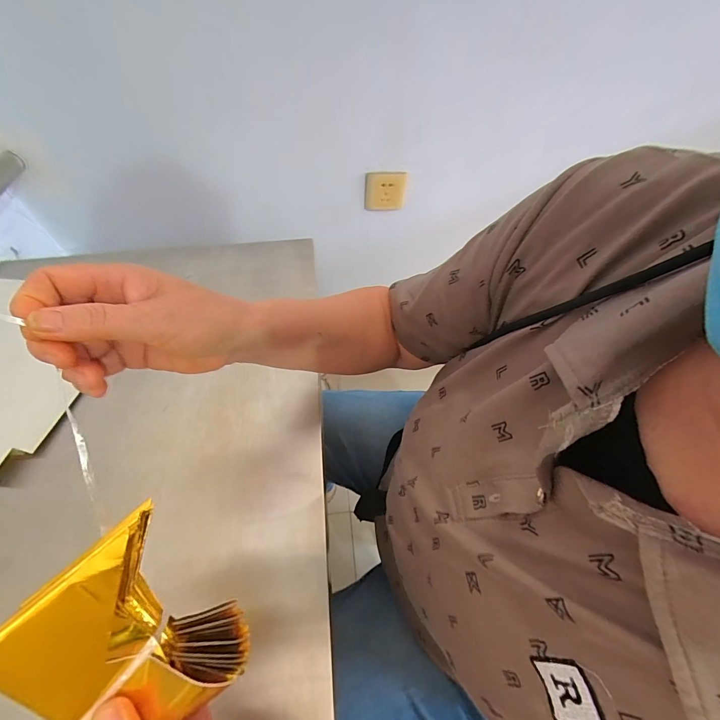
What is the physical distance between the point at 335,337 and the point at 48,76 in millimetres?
622

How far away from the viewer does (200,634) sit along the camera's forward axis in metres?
0.215

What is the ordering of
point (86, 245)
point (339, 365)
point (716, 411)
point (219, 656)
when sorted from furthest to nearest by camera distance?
point (86, 245), point (339, 365), point (219, 656), point (716, 411)

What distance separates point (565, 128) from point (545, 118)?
0.073 meters

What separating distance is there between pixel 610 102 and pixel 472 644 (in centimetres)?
107.4

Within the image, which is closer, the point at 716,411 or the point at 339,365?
the point at 716,411

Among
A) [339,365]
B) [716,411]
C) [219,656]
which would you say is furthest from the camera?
[339,365]

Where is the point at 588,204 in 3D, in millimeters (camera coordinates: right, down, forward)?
(134, -91, 206)

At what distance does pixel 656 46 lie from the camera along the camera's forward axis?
2.249ft

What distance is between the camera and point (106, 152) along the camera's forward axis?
65.0 cm

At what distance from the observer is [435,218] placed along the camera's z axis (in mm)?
916

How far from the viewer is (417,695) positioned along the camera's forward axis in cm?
38.0

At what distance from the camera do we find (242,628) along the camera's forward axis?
226 millimetres

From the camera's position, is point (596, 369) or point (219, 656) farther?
point (219, 656)

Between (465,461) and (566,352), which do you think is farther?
(465,461)

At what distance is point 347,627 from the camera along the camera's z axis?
414mm

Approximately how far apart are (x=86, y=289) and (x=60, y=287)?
0.012 meters

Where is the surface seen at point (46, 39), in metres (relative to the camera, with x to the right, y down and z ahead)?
(-0.418, -0.427, 0.470)

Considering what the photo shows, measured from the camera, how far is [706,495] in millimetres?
140

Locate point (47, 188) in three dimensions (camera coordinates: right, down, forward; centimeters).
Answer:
(-61.7, -33.9, 69.8)

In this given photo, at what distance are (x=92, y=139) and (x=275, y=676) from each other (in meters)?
0.847

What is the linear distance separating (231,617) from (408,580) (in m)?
0.164

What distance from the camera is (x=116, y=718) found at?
177mm
